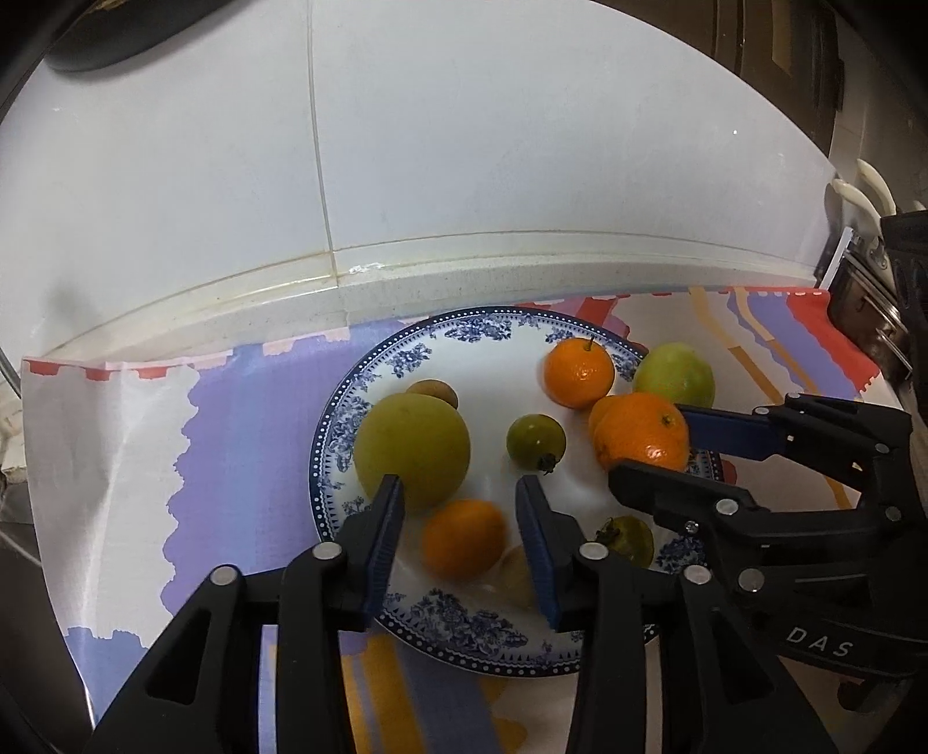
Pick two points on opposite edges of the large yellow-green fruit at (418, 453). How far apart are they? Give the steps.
Physical size ≈ 4.6 cm
Opposite edges: (357, 432), (466, 469)
Size in the image = sqrt((466 - 357)^2 + (469 - 432)^2) = 115 px
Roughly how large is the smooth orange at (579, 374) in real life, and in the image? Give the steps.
Physical size ≈ 3.8 cm
Opposite edges: (579, 338), (579, 408)
Size in the image = 408 - 338 = 70 px
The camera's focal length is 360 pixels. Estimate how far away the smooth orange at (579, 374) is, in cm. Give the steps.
Depth = focal length * physical size / size in the image = 360 * 3.8 / 70 = 19.5 cm
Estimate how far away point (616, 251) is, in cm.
25.5
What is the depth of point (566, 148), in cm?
18.7
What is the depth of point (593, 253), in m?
0.252
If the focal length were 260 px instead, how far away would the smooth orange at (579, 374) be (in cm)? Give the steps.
Depth = focal length * physical size / size in the image = 260 * 3.8 / 70 = 14.1 cm
